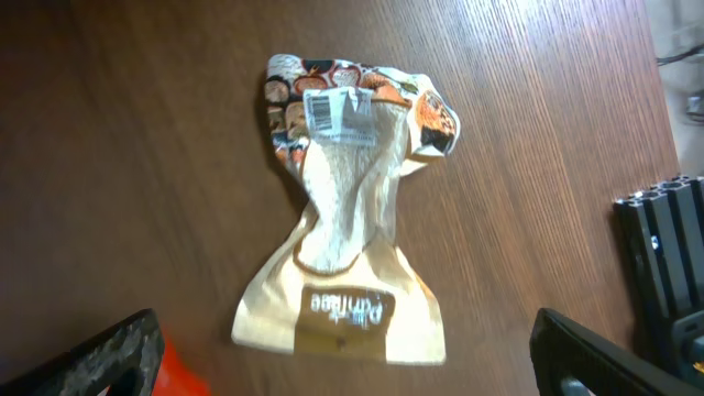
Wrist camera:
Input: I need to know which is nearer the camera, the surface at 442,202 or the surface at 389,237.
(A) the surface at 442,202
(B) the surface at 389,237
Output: B
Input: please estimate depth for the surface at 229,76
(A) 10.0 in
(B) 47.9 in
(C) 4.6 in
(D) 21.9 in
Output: A
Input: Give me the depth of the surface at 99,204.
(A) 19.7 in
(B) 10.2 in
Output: B
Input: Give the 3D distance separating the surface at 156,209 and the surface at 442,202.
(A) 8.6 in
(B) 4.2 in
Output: A
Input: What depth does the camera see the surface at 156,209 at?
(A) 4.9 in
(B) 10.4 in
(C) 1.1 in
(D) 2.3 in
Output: B
